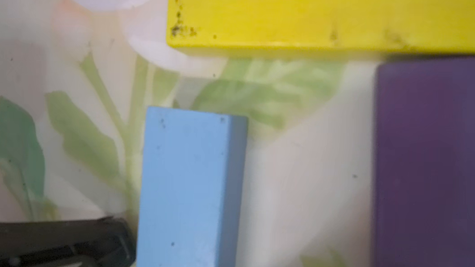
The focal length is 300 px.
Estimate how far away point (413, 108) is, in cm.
6.8
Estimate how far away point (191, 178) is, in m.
0.09
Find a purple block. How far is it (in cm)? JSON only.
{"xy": [453, 105], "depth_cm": 6.6}
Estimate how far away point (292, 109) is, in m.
0.09
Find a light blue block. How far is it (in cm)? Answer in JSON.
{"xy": [193, 143], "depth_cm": 8.8}
